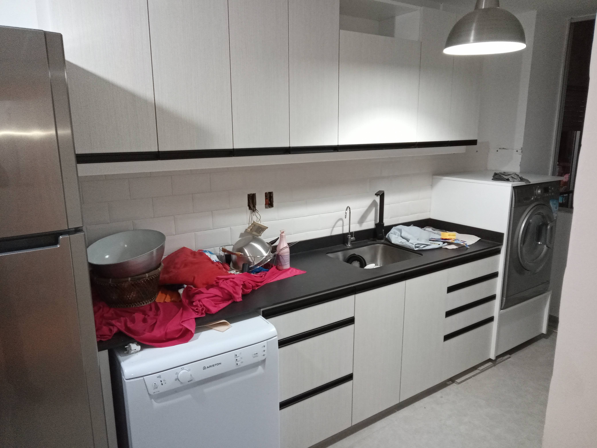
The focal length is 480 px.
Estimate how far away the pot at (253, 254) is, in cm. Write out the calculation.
Opposite edges: (230, 249), (271, 249)
Physical size ~ 21.6 cm
Size in the image = 271 - 230 = 41 px
Depth = focal length * physical size / size in the image = 480 * 21.6 / 41 = 252.9 cm
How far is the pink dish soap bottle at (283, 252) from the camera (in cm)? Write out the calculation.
Opposite edges: (282, 230), (282, 269)
Physical size ~ 21.2 cm
Size in the image = 269 - 230 = 39 px
Depth = focal length * physical size / size in the image = 480 * 21.2 / 39 = 260.9 cm
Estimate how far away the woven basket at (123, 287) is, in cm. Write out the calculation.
Opposite edges: (91, 277), (162, 268)
Physical size ~ 31.5 cm
Size in the image = sqrt((162 - 91)**2 + (277 - 268)**2) = 72 px
Depth = focal length * physical size / size in the image = 480 * 31.5 / 72 = 210.0 cm
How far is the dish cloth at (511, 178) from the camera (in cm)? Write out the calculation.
Opposite edges: (492, 178), (529, 181)
Physical size ~ 25.4 cm
Size in the image = sqrt((529 - 492)**2 + (181 - 178)**2) = 37 px
Depth = focal length * physical size / size in the image = 480 * 25.4 / 37 = 329.5 cm
